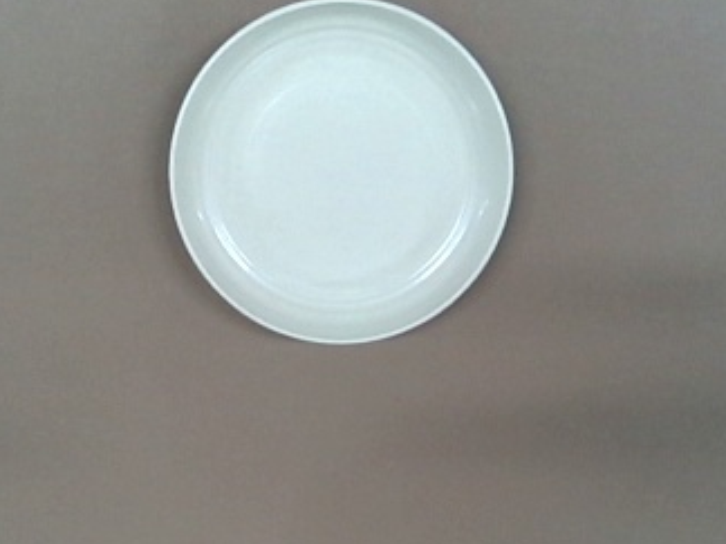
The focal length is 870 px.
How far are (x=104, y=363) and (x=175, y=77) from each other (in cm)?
18.4

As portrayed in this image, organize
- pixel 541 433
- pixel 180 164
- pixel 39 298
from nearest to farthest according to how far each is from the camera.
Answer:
1. pixel 180 164
2. pixel 39 298
3. pixel 541 433

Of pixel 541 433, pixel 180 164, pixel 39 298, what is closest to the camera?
pixel 180 164

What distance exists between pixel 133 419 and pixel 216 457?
0.060m

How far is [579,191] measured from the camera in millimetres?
540

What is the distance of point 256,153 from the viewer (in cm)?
51.9

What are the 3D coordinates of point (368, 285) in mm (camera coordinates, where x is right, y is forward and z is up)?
(3, 539, -9)

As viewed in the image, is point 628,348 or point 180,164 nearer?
point 180,164

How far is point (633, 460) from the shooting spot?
0.580 m

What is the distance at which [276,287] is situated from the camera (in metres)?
0.532

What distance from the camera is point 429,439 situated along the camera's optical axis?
0.570 metres

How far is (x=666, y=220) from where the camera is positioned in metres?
0.546

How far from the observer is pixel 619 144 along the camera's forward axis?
1.755ft

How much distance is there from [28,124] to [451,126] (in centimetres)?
25.0

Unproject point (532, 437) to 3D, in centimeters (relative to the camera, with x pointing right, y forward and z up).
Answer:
(11.2, 57.3, -11.0)

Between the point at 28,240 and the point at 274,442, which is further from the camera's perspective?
the point at 274,442

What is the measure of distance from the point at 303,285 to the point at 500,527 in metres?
0.218

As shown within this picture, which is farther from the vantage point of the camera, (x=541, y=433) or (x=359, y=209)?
(x=541, y=433)

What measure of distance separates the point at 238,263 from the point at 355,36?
147 millimetres

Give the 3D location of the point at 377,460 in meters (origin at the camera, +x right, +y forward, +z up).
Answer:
(0.009, 0.571, -0.126)

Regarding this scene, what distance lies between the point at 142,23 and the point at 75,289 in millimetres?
165

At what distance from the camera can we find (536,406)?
0.568 meters

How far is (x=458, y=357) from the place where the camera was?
0.559m
